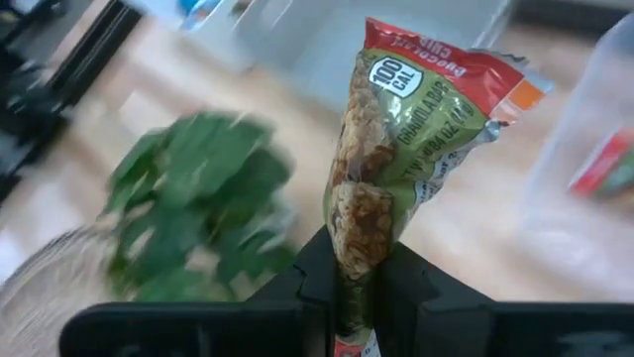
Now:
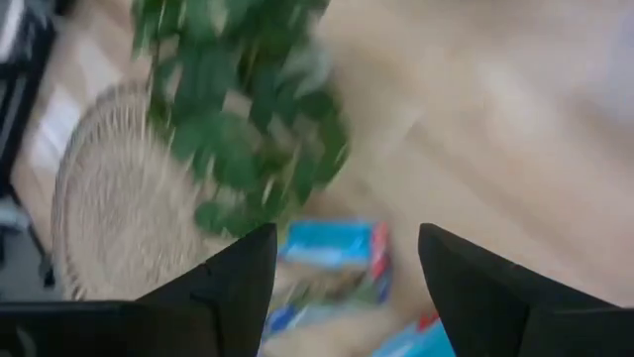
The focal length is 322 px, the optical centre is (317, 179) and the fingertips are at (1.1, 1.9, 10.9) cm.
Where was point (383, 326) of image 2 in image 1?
out of view
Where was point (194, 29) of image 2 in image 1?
[169, 195]
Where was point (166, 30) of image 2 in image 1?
[141, 196]
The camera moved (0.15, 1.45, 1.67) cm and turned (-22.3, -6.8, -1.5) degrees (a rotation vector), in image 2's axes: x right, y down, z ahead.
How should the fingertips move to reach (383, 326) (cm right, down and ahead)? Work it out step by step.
Match in image 1: out of view, so can't triangulate
Depth: about 25.4 cm
Right of the camera = (x - centre x) * depth / focal length = (383 - 317) * 25.4 / 322 = 5.2 cm
Down from the camera = (y - centre y) * depth / focal length = (326 - 179) * 25.4 / 322 = 11.6 cm
From the fingertips = (right, down, depth) - fingertips = (5.2, 11.6, 25.4) - (1.1, 1.9, 10.9) = (4.1, 9.7, 14.5) cm
Between the fingers? no
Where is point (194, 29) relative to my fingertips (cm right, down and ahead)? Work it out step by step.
Match in image 1: (169, 195)
Lens distortion: small
With the camera's turn undone = (169, 195) rotated by (22.3, 6.8, 1.5) degrees = (208, 64)
Disparity in y = 64 - 29 = 35 px
Pixels from centre = 64 - 179 = -115 px
Depth = (focal length * move down - pixels from centre * move ahead) / disparity = (322 * 1.45 - (-115) * 1.67) / 35 = (466.9 - (-192.05)) / 35 = 658.95 / 35 = 18.8 cm
Right of the camera: about -7.3 cm
Down from the camera: about -8.9 cm
From the fingertips = (right, down, depth) - fingertips = (-7.3, -8.9, 18.8) - (1.1, 1.9, 10.9) = (-8.4, -10.8, 7.9) cm
Between the fingers? no
